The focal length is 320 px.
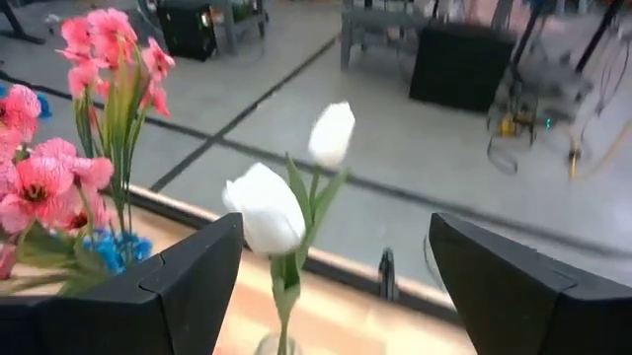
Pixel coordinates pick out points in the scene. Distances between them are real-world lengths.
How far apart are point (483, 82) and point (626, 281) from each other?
1.443 metres

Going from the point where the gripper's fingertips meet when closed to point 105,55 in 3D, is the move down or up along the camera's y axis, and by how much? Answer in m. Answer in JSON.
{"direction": "up", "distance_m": 0.127}

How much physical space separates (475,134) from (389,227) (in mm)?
1114

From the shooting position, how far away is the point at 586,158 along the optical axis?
2.048m

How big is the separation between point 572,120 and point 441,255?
300.2 cm

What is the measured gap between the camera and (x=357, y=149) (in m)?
2.140

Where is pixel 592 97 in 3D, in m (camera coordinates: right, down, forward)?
(2.316, -0.638, 2.625)

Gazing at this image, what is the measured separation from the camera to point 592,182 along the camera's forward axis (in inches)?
74.20

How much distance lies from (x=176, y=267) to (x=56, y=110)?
10.505 ft

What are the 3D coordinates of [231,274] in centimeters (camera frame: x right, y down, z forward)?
(-2.4, 2.9, 9.3)

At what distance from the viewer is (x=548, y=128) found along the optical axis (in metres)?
2.308

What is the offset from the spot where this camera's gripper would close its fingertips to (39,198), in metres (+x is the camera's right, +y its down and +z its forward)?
(-0.130, -0.008, 0.029)

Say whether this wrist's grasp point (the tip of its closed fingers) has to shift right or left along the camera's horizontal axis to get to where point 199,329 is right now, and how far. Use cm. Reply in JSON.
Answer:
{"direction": "left", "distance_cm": 3.7}

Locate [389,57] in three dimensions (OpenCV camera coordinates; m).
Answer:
(0.767, -1.180, 3.235)

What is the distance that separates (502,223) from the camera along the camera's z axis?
5.464ft

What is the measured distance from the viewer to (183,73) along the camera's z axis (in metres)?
2.993

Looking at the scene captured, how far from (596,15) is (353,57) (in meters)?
2.222

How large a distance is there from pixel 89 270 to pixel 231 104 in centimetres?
248.1

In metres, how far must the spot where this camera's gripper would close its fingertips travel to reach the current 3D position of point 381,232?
1.584

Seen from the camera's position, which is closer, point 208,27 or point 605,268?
point 605,268

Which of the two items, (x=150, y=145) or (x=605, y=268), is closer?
(x=605, y=268)

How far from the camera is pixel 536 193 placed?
71.73 inches

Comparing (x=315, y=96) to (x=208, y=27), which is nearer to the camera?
(x=315, y=96)

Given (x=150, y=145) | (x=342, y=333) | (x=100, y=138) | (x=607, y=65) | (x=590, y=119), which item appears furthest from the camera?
(x=607, y=65)

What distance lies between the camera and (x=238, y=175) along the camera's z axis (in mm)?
1929

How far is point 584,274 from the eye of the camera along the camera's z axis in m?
0.065

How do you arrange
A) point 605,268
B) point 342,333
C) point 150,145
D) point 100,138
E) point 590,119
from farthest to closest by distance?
1. point 590,119
2. point 150,145
3. point 605,268
4. point 342,333
5. point 100,138
